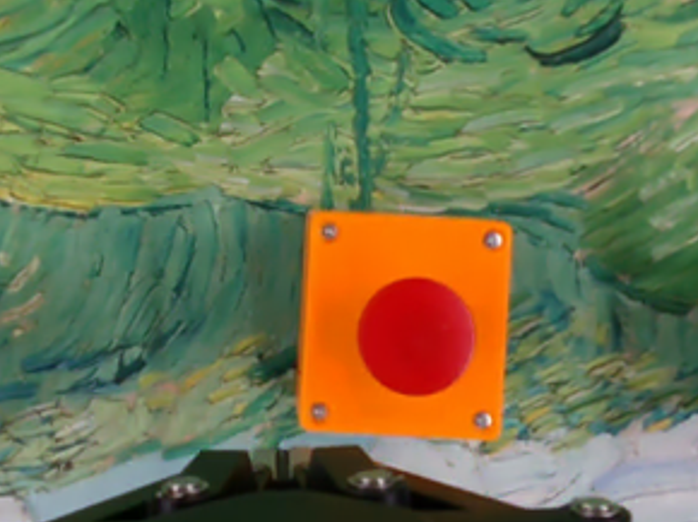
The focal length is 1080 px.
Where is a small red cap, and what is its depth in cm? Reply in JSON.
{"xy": [417, 321], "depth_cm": 36.5}
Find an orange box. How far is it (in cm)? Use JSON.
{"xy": [381, 364], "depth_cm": 36.4}
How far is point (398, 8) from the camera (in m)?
0.447
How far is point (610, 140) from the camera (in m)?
0.452
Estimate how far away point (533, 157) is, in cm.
45.1
